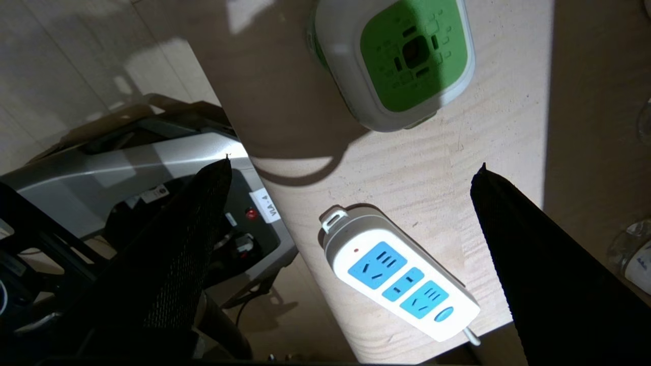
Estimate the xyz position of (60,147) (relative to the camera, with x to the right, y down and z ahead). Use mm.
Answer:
(-672, -100, 828)

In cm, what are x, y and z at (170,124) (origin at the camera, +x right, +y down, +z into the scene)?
(-32.0, -12.8, 67.5)

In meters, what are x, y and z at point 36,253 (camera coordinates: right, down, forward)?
(-0.243, 0.056, 0.275)

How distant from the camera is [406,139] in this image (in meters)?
0.220

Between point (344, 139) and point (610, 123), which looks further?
point (610, 123)

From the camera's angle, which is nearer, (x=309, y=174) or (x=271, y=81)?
(x=271, y=81)

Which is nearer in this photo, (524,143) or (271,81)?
(271,81)

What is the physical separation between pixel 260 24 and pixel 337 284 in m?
0.200

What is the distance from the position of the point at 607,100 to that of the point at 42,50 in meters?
0.984

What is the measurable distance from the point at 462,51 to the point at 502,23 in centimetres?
11.7

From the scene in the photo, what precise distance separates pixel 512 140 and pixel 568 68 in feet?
0.193

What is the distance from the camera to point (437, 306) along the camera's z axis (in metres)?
0.276

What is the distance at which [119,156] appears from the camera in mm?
651

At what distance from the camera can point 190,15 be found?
16.6cm

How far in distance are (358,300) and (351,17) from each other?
24.2 centimetres

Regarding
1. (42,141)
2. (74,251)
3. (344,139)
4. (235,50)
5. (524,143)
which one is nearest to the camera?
(235,50)

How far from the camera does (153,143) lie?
666mm

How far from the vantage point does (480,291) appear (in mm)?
327

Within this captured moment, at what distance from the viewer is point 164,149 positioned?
668 mm

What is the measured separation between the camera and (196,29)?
0.554 ft

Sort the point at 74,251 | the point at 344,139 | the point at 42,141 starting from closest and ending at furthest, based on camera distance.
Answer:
the point at 344,139, the point at 74,251, the point at 42,141

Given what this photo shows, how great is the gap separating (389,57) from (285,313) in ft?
4.296

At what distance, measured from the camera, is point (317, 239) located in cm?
24.4
